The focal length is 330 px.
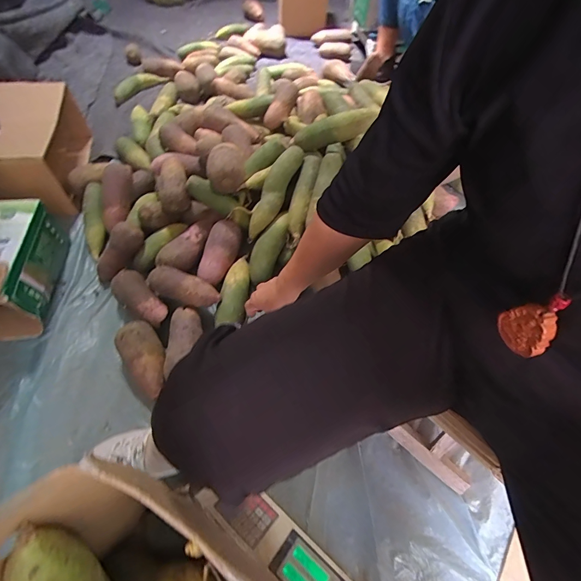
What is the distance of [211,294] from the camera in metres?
0.684

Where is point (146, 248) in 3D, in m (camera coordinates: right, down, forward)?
(-0.332, -0.096, 0.767)

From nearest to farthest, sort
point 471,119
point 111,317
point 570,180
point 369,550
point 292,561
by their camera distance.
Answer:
point 570,180
point 471,119
point 292,561
point 369,550
point 111,317

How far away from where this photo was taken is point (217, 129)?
91.9cm

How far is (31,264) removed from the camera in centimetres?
67.8

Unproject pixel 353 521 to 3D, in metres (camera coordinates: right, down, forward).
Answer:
(0.099, 0.366, 0.527)

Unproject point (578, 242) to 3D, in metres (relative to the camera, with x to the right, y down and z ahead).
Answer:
(0.160, -0.027, 0.184)

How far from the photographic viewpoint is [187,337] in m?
0.624

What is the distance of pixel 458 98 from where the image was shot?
213 millimetres

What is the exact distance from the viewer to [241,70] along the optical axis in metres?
1.314

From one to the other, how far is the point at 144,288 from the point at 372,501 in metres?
0.587

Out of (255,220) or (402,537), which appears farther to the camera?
(255,220)

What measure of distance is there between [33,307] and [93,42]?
1454 mm

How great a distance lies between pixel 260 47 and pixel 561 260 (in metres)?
1.636

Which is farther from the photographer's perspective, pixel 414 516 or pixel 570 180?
pixel 414 516

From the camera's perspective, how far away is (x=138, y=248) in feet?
2.474

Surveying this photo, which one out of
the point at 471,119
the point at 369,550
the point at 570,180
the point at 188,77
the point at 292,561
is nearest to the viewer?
the point at 570,180

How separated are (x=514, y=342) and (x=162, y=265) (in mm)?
670

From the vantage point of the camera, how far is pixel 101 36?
1535 millimetres

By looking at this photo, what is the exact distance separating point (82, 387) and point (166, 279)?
25.6cm

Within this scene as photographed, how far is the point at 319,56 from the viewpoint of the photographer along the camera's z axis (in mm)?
1494

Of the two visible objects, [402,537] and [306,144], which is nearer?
[402,537]

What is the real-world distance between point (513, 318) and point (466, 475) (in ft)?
1.497
